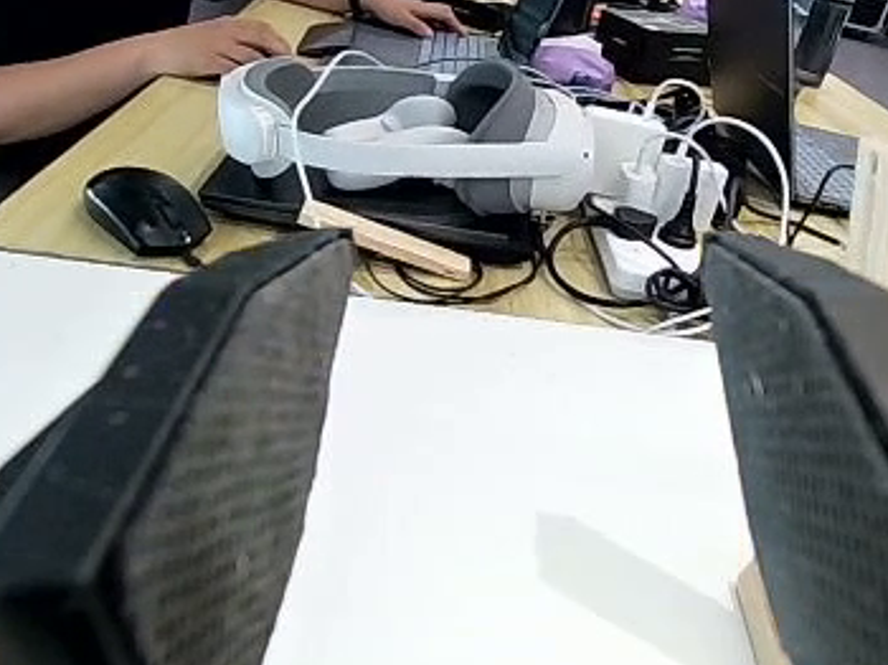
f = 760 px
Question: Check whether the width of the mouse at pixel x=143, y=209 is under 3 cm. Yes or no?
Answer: No

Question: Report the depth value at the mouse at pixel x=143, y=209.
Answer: Approximately 53.3 cm.

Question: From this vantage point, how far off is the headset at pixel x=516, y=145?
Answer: 58.4 cm from the camera.

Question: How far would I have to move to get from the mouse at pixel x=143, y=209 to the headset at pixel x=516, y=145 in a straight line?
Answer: Approximately 26.6 cm.

